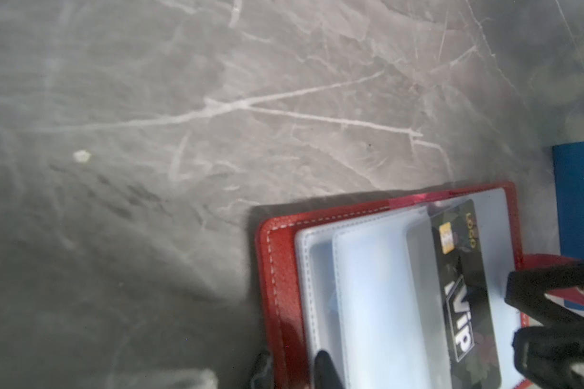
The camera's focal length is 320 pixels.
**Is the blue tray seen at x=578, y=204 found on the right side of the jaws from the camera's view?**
Yes

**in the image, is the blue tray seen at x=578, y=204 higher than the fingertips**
Yes

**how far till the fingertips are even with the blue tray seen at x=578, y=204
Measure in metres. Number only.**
0.118

